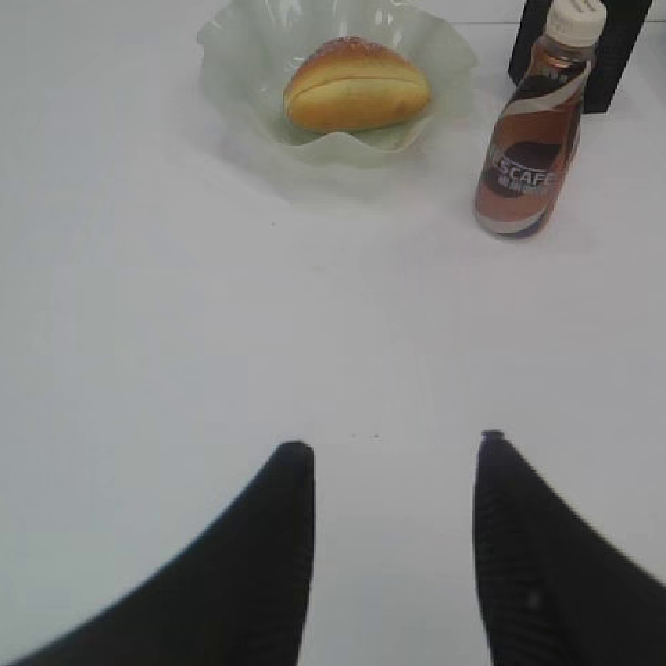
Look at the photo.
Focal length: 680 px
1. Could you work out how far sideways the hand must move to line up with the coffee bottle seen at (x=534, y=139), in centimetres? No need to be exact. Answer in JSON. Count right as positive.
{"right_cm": 9}
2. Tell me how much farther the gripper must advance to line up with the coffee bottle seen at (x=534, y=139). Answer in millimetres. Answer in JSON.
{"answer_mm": 334}
